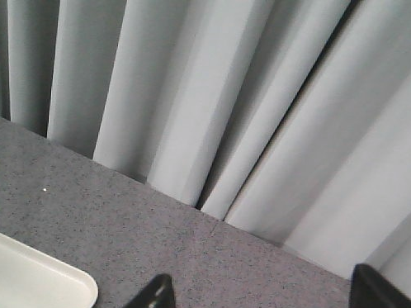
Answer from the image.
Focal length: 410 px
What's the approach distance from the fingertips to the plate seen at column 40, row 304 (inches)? 11.3 inches
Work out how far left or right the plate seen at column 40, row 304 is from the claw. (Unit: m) 0.252 meters to the left
